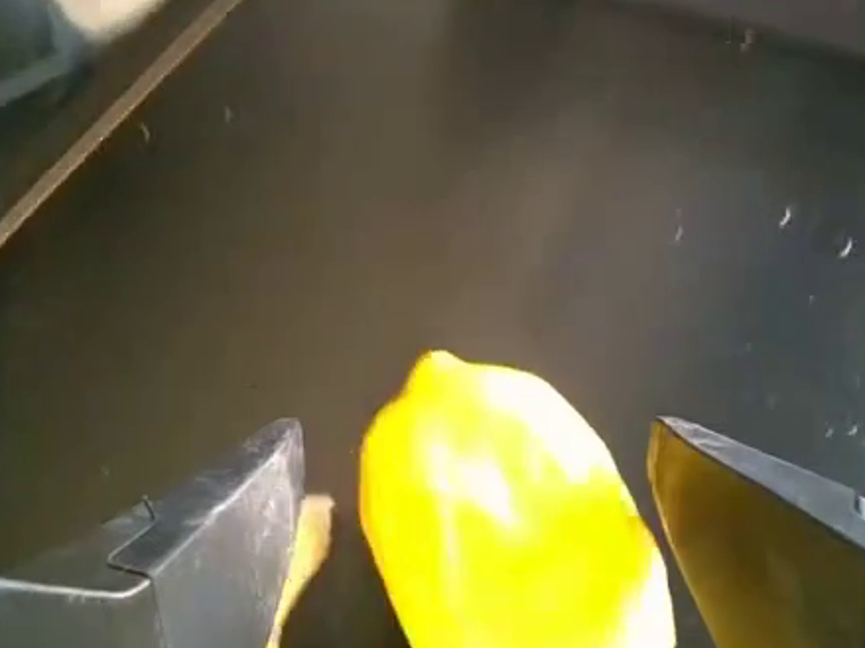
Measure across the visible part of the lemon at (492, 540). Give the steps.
Actual size ≈ 4.2 cm
Opposite edges: (386, 588), (624, 483)
Size in pixels = √((624 - 386)² + (588 - 483)²) = 260 px
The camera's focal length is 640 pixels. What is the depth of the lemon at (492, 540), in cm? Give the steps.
Depth = focal length × actual size / size in pixels = 640 × 4.2 / 260 = 10.3 cm
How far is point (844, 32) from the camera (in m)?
0.191
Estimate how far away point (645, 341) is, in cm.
16.2
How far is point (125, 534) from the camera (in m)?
0.066
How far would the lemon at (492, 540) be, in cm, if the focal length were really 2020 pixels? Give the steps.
Depth = focal length × actual size / size in pixels = 2020 × 4.2 / 260 = 32.6 cm
